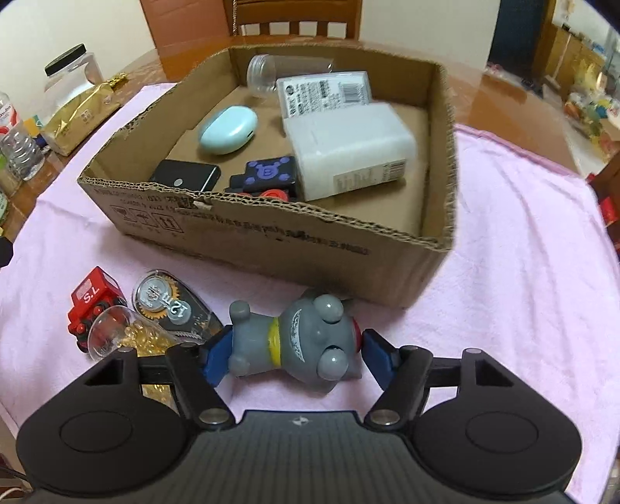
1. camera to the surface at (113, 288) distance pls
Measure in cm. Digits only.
18.1
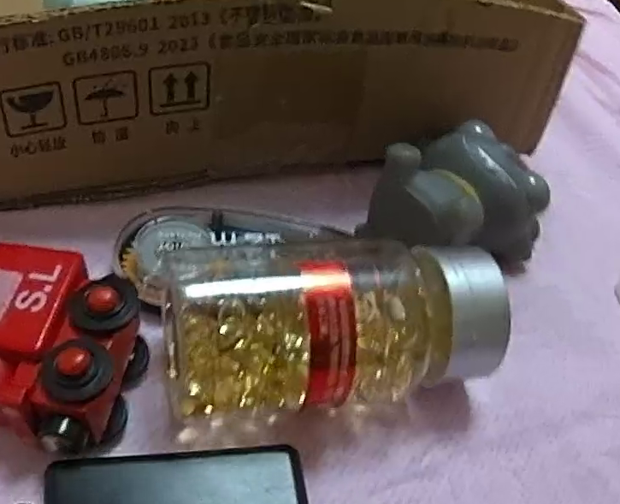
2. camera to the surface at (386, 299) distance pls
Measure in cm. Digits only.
15.5
